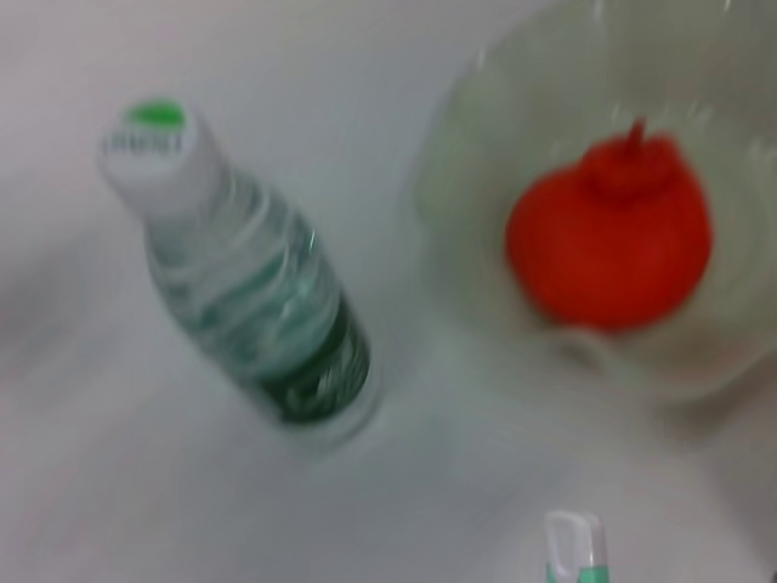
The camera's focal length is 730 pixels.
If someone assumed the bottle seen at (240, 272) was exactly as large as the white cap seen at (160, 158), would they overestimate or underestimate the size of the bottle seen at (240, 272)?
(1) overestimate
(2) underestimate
2
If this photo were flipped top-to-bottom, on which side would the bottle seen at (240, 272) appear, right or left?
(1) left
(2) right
1
